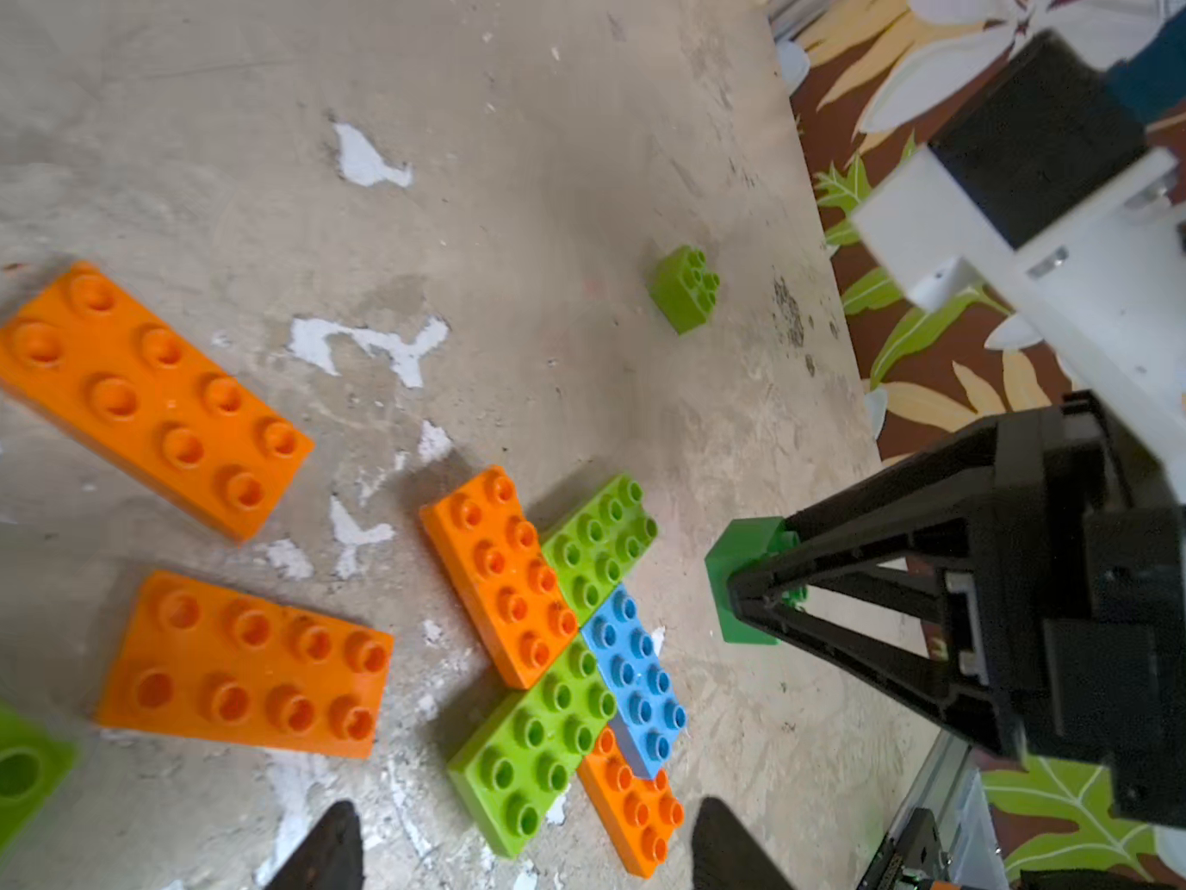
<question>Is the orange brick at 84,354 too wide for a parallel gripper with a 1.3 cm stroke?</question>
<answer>yes</answer>
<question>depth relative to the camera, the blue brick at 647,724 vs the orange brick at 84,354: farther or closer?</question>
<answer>farther</answer>
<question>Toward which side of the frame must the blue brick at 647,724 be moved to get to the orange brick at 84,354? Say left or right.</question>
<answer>left</answer>
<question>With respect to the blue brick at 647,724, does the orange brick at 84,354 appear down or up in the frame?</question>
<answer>up</answer>
